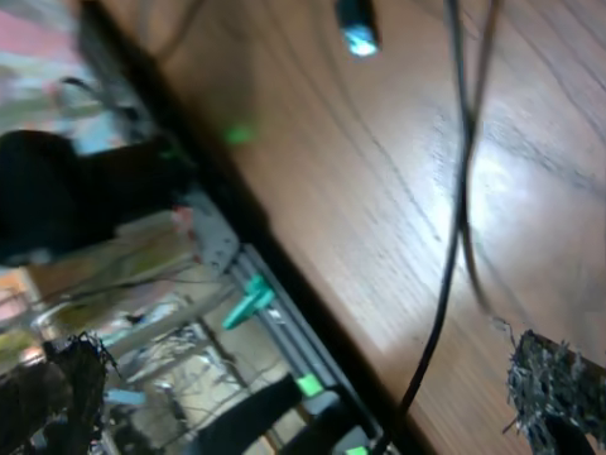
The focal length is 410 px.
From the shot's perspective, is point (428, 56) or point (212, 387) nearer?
point (428, 56)

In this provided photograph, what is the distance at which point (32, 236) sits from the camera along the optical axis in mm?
258

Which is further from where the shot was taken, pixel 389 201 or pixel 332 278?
pixel 332 278

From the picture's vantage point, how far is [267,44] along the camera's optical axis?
0.870 ft

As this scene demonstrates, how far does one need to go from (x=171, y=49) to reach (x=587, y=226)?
32.2 cm

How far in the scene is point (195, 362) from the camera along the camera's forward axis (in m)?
2.395

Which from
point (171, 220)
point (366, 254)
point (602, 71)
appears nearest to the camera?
point (602, 71)

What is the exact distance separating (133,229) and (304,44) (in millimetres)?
192

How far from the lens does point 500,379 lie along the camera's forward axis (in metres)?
0.228

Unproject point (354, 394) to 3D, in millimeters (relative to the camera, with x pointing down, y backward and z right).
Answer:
(120, -294, 37)

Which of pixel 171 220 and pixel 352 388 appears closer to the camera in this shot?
pixel 352 388

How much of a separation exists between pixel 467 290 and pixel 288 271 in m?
0.145

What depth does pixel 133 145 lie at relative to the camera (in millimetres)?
331

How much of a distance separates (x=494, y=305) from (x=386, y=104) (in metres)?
0.120

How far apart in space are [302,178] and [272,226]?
2.33 inches

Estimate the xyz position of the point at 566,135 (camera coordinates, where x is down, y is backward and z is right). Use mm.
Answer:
(-38, -168, 108)

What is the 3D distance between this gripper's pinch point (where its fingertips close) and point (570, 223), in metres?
0.148

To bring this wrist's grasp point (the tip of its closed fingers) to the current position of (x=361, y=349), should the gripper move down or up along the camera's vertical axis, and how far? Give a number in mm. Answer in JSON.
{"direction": "down", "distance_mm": 55}

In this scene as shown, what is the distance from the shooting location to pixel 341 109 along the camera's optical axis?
0.242 metres

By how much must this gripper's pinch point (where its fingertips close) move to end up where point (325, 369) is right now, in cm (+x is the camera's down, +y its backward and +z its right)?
(7.3, -21.5, 1.8)

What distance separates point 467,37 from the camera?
18.1 cm

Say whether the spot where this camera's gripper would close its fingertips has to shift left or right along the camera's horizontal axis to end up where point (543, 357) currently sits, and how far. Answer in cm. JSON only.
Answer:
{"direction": "right", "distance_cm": 5.1}

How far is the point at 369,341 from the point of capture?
293 millimetres

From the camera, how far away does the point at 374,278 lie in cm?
26.8

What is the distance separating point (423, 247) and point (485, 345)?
0.064 metres

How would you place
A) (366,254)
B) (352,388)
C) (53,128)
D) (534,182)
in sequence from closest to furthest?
(534,182), (366,254), (352,388), (53,128)

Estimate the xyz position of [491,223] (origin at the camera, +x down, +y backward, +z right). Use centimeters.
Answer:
(-0.2, -20.2, 9.3)
